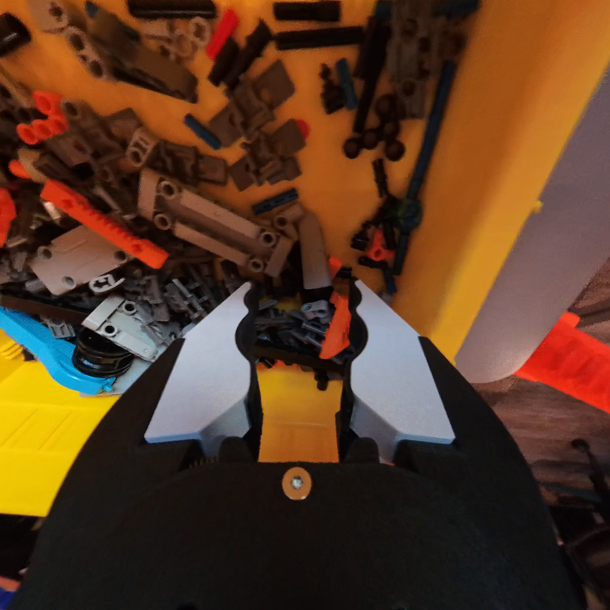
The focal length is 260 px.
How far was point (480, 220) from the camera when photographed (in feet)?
0.28

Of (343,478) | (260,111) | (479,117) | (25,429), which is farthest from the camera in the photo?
(25,429)

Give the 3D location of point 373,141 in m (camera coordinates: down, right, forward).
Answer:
(-0.068, 0.029, 0.107)

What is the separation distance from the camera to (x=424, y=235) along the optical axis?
12.0 centimetres

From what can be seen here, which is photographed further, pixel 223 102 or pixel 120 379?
pixel 120 379

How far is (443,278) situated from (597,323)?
1.39 m

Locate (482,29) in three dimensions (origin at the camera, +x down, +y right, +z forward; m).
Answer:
(-0.088, 0.056, 0.081)

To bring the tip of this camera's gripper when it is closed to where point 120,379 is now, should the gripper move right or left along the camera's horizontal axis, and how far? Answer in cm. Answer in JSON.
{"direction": "left", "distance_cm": 12.0}

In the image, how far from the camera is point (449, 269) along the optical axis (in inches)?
3.92

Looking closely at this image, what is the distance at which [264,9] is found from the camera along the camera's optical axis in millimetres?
90

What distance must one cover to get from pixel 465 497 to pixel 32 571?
7.9 centimetres

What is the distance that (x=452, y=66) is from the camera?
0.09m

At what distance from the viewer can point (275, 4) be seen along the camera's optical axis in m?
0.09

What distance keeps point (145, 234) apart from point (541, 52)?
0.15 m

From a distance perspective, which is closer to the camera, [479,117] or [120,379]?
[479,117]

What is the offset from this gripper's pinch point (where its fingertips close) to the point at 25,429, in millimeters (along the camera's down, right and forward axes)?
(90, -169, 3)

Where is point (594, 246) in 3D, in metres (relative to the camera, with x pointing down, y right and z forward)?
(-0.031, 0.152, 0.134)

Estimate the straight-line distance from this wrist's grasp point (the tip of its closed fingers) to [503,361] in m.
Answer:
0.16

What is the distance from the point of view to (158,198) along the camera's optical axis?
0.12 m

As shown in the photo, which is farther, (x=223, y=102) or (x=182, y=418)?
(x=223, y=102)

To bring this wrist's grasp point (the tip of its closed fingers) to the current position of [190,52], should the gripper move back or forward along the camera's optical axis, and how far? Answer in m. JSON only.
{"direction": "back", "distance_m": 0.057}

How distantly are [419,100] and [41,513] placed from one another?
0.832 feet

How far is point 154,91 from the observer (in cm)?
10.6

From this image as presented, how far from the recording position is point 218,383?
7.5 cm

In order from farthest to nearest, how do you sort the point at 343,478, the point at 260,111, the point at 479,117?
the point at 260,111
the point at 479,117
the point at 343,478

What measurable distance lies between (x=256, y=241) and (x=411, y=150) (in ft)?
0.27

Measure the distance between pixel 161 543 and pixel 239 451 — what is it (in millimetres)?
19
